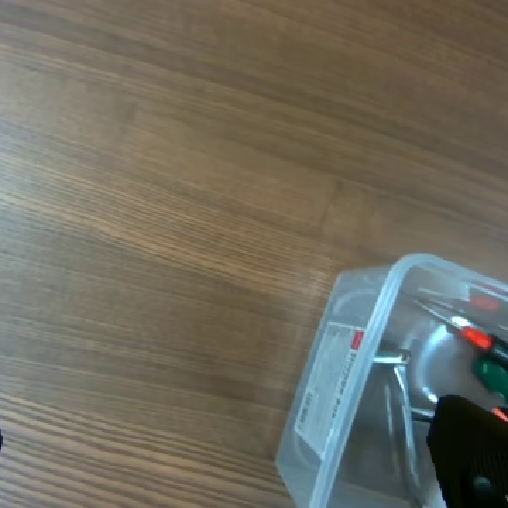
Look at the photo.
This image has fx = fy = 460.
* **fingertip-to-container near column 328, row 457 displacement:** Right: 6 centimetres / down: 14 centimetres / forward: 11 centimetres.
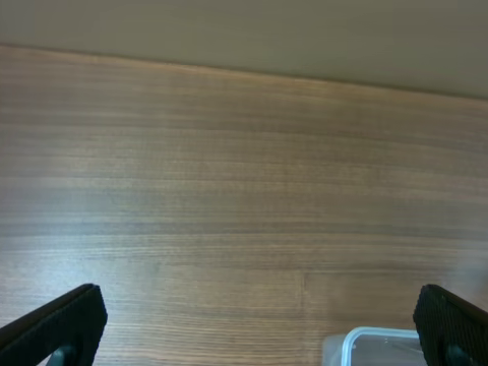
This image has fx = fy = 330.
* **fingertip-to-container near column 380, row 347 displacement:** Right: 13 centimetres / down: 25 centimetres / forward: 17 centimetres.
